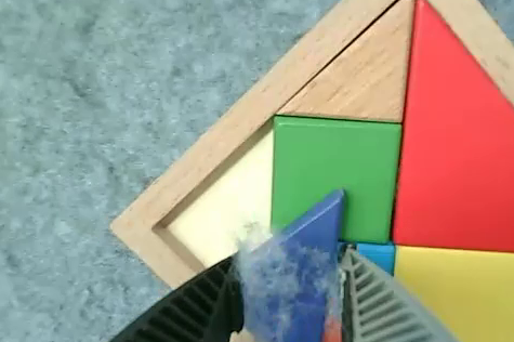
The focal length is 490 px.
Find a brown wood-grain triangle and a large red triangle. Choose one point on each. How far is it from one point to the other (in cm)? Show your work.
Brown wood-grain triangle: at (365, 76), depth ≈ 13.0 cm
Large red triangle: at (478, 150), depth ≈ 13.3 cm
Difference across the image ≈ 3.7 cm
Depth difference = 13.3 - 13.0 = 0.3 cm
Straight-line distance = sqrt(difference across the image^2 + depth difference^2) = sqrt(3.7^2 + 0.3^2) = 3.7 cm
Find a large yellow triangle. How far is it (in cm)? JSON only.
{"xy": [489, 297], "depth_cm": 14.5}
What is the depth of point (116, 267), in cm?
16.3
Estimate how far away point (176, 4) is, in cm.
13.8
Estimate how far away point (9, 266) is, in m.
0.17
